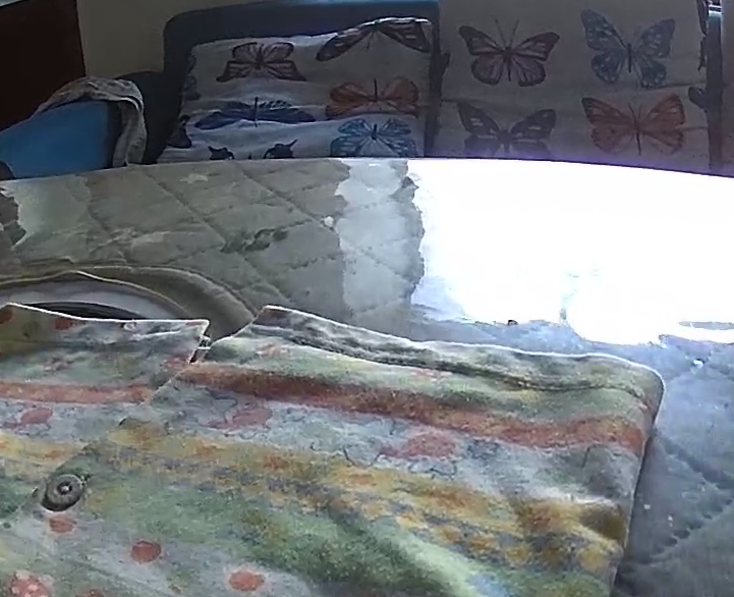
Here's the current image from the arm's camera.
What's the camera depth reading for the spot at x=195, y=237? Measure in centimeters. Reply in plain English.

It's 42.0 centimetres away.

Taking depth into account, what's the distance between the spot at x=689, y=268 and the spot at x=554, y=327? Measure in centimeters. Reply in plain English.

Roughly 9.8 centimetres.

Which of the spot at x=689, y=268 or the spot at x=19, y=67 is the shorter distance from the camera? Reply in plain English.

The spot at x=689, y=268, it seems.

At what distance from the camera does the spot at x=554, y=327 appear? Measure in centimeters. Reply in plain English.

Approximately 29.8 centimetres.

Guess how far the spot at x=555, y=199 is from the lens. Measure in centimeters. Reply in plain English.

Roughly 43.6 centimetres from the viewpoint.

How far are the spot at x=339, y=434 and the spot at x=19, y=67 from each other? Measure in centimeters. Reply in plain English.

That's roughly 269.0 centimetres.

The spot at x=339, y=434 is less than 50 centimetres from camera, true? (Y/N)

Y.

